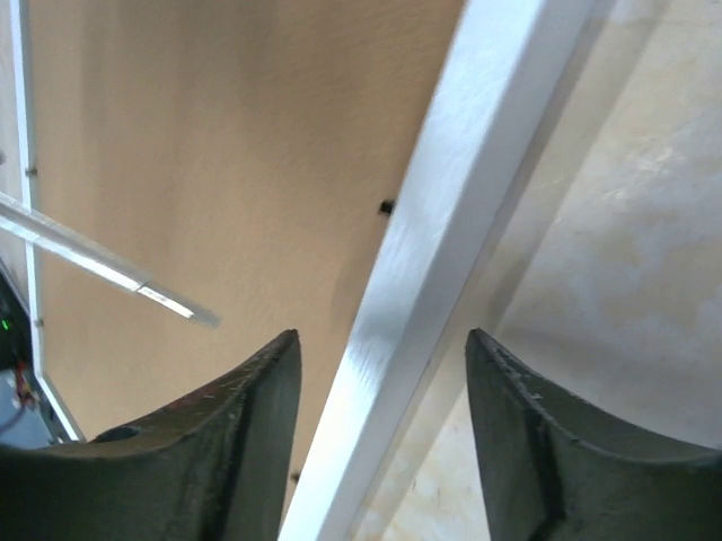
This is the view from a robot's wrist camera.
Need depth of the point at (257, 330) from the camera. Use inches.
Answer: 8.5 inches
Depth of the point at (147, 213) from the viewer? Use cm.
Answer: 27.3 centimetres
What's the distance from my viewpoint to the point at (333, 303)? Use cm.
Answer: 17.9 centimetres
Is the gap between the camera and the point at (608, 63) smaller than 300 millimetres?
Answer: yep
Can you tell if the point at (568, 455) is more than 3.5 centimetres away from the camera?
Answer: yep
